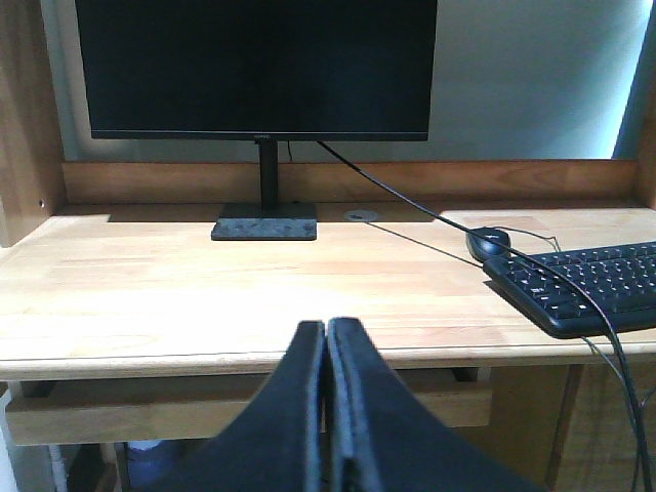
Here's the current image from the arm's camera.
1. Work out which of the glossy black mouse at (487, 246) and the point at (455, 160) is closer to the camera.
the glossy black mouse at (487, 246)
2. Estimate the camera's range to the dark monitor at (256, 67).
around 780 millimeters
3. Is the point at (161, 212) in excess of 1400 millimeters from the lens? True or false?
false
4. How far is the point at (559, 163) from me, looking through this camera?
around 1044 millimeters
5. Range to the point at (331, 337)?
around 105 millimeters
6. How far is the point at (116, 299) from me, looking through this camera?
around 629 millimeters
